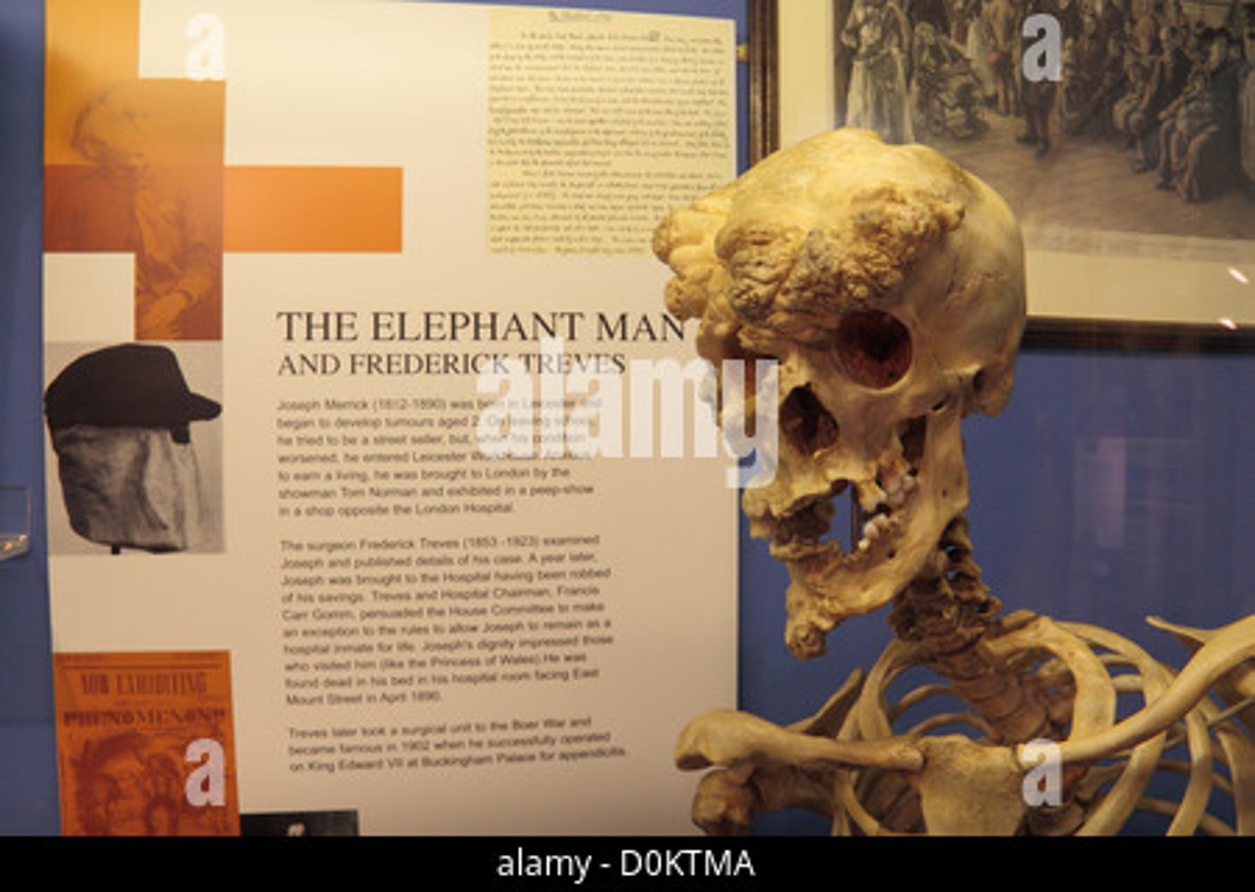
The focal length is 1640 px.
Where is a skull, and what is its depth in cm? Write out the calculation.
Pixel: (857, 352)
Endpoints: (846, 129), (868, 609)
Apparent size = sqrt((868 - 846)**2 + (609 - 129)**2) = 481 px
Real size ~ 24.0 cm
Depth = focal length * real size / apparent size = 1640 * 24.0 / 481 = 81.8 cm
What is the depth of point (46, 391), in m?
0.955
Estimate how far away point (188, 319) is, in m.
0.963
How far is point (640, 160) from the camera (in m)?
0.995
